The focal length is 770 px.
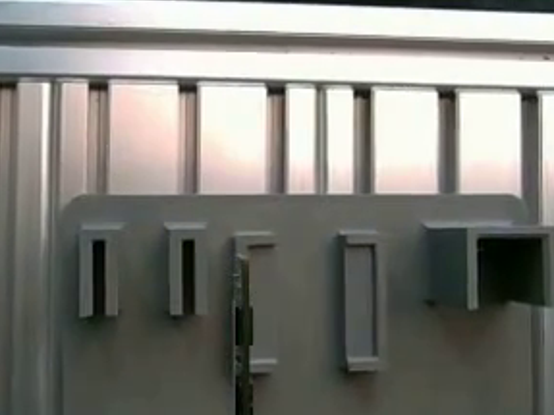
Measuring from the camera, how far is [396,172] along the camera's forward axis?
1.163 ft

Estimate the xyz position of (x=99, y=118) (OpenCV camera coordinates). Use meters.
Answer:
(-0.079, -0.039, 0.333)

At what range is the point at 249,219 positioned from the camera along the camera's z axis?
0.335 metres

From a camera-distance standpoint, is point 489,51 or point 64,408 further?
point 489,51

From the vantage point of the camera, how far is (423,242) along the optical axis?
1.148ft

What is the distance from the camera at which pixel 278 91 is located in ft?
1.148

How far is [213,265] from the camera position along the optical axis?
1.083ft

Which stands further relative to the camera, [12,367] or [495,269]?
[495,269]

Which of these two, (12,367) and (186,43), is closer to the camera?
(12,367)

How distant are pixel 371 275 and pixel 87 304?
0.397 feet

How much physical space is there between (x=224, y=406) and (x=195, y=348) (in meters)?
0.028

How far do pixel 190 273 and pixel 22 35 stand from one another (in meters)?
0.129

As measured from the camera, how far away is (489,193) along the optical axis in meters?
0.361

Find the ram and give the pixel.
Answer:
[240,365]

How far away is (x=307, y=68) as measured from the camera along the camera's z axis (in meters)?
0.349

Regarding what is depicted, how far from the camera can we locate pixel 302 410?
0.336 meters

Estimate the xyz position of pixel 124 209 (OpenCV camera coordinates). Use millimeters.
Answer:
(-66, 1, 326)
